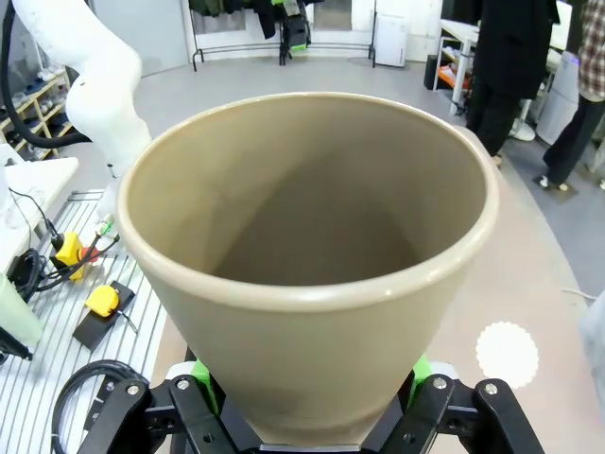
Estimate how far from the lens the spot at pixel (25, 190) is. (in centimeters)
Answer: about 76.1 cm
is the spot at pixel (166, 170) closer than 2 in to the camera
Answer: no
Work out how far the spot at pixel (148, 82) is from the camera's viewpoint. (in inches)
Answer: about 128.3 in
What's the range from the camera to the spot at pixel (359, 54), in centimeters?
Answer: about 354.2 cm
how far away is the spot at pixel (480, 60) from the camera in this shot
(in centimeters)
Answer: about 169.2 cm
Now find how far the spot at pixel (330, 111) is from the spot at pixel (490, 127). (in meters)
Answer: about 2.261 m
